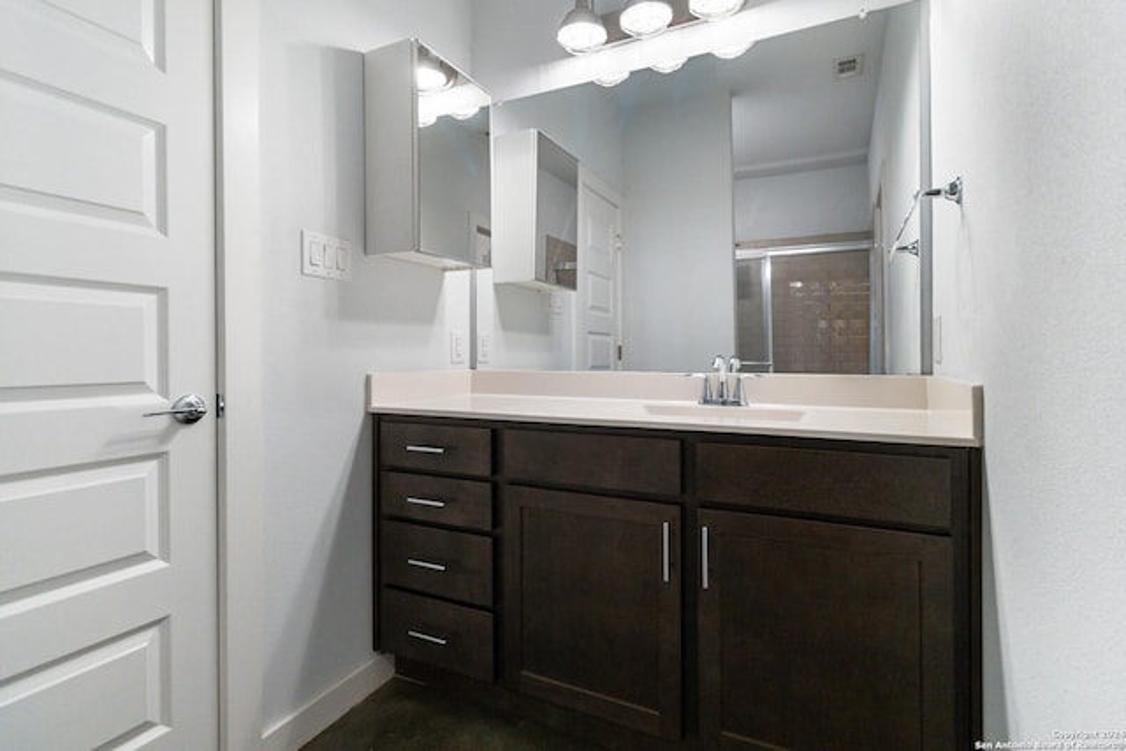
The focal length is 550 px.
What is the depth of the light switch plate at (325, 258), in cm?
156.3
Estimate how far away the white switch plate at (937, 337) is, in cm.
142.7
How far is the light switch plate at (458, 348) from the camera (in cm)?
208.5
